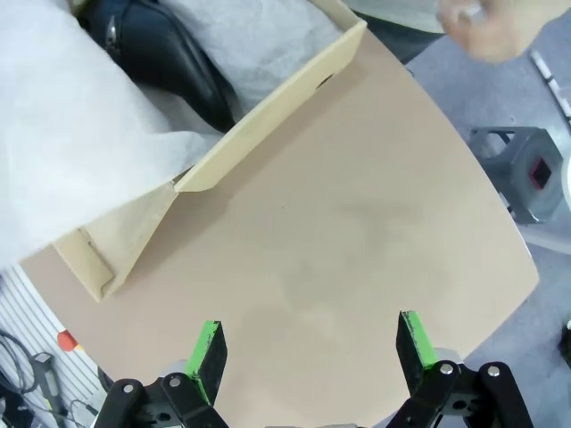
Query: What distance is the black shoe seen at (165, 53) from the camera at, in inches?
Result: 10.3 inches
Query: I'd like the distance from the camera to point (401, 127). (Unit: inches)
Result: 13.6 inches
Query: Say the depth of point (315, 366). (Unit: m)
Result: 0.390 metres
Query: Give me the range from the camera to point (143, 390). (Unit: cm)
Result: 9.3 centimetres
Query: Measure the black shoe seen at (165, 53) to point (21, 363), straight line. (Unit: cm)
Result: 81.2 centimetres
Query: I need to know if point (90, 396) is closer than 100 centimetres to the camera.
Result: Yes
